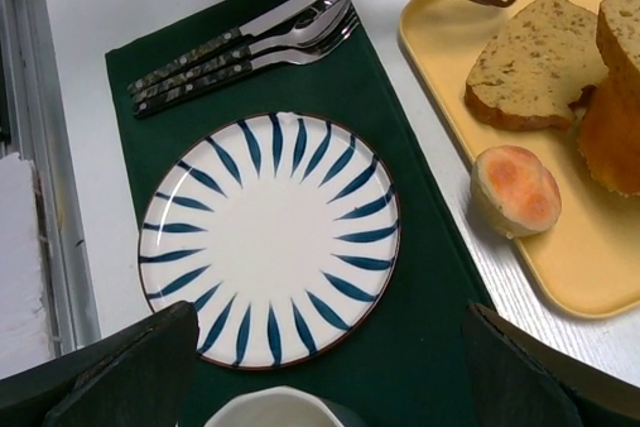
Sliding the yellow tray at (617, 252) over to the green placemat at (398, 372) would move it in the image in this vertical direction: down.
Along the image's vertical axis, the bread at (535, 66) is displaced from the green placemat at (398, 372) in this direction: up.
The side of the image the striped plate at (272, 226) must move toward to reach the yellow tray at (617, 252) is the right.
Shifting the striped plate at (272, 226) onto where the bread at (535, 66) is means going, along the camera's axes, 19.9 centimetres right, 12.0 centimetres up and 1.2 centimetres back.
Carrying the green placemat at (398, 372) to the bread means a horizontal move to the right in the frame.
